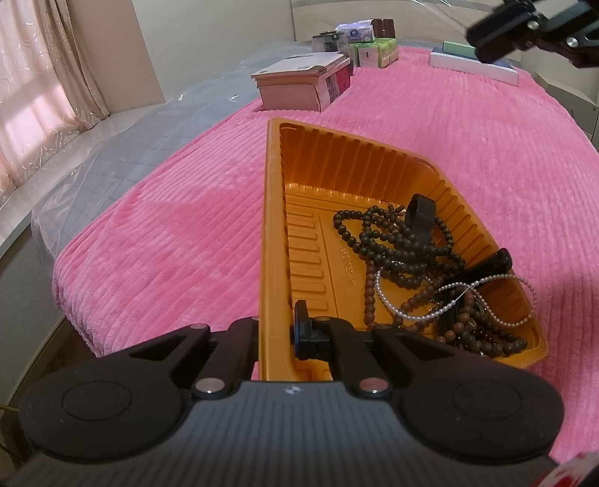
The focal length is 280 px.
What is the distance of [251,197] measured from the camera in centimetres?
37.8

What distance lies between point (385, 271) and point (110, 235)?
382mm

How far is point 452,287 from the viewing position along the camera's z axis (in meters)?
0.189

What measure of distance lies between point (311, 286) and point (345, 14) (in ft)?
6.506

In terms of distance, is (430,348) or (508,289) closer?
(430,348)

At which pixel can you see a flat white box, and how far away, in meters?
(476, 67), 0.698 meters

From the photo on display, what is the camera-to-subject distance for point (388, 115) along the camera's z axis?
506mm

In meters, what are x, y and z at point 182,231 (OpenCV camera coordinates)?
(-0.148, -0.007, 0.346)

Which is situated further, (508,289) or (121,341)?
(121,341)

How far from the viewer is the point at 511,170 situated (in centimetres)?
33.3

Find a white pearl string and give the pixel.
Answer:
(420, 318)

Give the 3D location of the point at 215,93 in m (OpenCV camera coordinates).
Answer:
(-0.282, -0.513, 0.868)

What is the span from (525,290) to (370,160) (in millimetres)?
195

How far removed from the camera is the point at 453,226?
0.734 feet

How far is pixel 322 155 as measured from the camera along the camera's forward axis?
0.884 feet

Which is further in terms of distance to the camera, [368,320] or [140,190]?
[140,190]

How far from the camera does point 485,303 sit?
0.172m

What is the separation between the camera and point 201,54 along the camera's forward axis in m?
1.089

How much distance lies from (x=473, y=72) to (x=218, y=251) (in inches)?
40.80
